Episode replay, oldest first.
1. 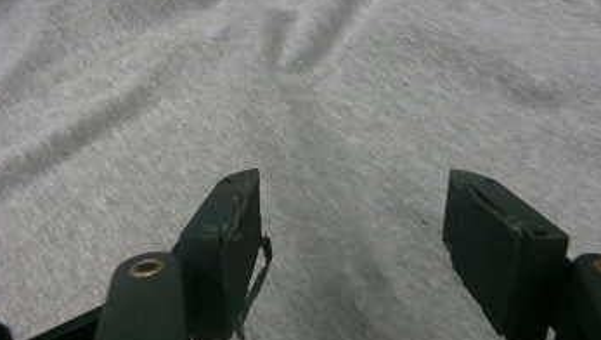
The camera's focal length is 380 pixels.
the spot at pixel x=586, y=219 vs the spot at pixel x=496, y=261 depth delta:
7.1 cm
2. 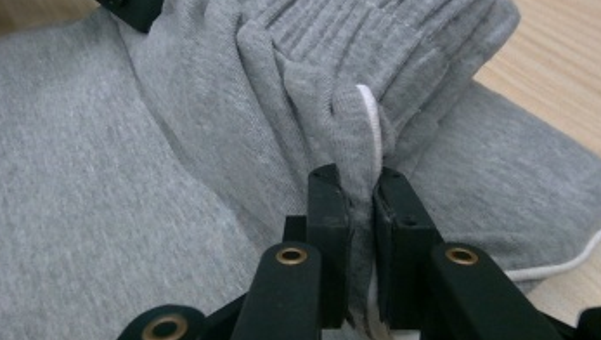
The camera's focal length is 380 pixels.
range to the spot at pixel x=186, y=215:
11.9 cm
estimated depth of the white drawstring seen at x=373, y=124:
9.1 cm
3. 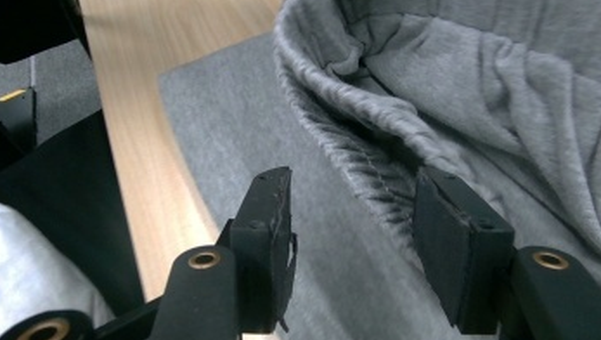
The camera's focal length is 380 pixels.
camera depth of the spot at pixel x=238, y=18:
26.4 cm
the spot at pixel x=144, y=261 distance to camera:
17.7 cm
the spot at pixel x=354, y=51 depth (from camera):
18.6 cm
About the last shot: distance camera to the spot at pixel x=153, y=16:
28.6 cm
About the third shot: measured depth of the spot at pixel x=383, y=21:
18.8 cm
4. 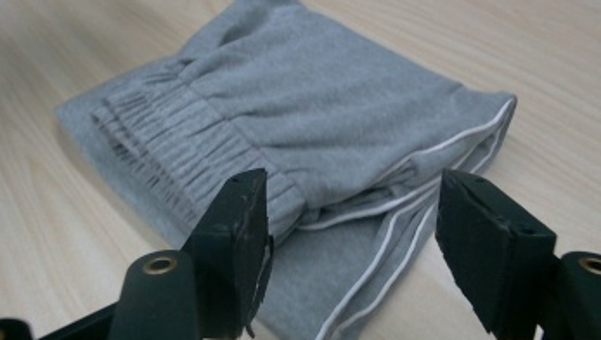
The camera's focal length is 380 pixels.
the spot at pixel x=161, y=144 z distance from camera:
20.1 cm
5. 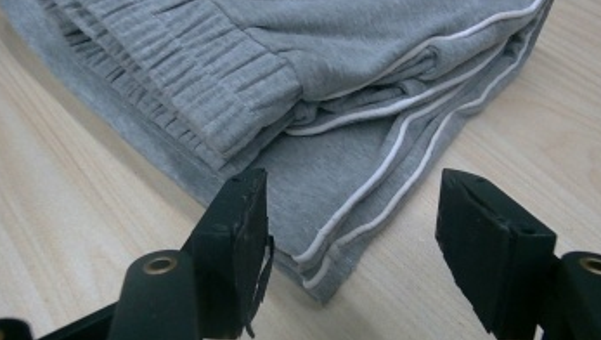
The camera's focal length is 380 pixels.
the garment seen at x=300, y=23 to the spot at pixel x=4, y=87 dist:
15.9 cm
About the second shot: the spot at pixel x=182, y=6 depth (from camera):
14.0 cm
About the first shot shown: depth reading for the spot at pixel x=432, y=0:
21.3 cm
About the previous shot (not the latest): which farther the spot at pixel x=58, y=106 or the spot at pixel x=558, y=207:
the spot at pixel x=58, y=106
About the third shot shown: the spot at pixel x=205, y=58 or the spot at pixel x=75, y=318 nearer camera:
the spot at pixel x=75, y=318
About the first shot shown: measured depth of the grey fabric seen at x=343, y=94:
17.4 cm
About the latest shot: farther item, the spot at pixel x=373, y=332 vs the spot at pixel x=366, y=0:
the spot at pixel x=366, y=0
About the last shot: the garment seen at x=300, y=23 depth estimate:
16.4 cm
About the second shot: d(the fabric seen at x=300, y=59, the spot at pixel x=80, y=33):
14.4 cm
